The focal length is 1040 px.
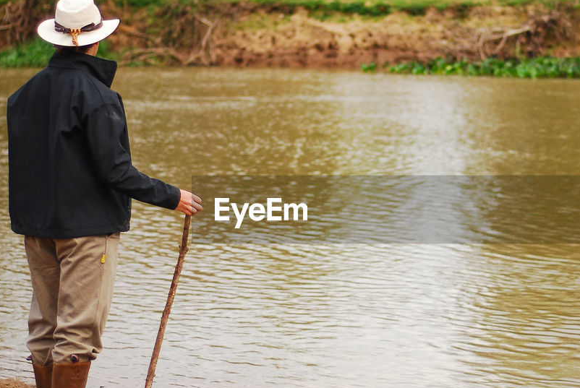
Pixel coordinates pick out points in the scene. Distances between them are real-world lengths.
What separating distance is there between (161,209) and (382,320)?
449cm

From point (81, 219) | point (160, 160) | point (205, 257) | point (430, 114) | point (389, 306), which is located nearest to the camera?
point (81, 219)

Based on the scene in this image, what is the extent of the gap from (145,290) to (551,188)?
19.5 ft

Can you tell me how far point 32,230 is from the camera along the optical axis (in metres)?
4.27

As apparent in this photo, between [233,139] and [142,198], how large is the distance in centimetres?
1155

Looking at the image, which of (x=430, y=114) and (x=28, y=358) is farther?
(x=430, y=114)

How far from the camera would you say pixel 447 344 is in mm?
6469

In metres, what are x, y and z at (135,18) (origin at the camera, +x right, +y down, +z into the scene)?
(-5.70, -6.49, 38.66)

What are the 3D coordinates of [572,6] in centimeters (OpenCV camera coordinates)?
(1017, -675, 3708)

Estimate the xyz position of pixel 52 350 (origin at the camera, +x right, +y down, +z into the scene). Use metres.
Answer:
(-0.96, 0.64, 4.24)

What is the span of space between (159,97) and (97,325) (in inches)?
738

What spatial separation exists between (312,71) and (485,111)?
1365 centimetres

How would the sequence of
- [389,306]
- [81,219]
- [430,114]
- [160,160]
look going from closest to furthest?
[81,219], [389,306], [160,160], [430,114]

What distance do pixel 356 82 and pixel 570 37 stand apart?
11.3 m

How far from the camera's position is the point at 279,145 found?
15147 mm

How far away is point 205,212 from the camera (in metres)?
11.0

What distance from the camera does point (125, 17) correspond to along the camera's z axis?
127 ft

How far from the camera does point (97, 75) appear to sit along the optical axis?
14.4 feet

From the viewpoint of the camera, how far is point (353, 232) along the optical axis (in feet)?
31.9

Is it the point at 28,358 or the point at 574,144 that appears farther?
the point at 574,144

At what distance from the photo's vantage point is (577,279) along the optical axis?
8.00 meters

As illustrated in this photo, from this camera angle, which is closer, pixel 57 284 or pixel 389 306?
pixel 57 284

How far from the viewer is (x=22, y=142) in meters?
4.34
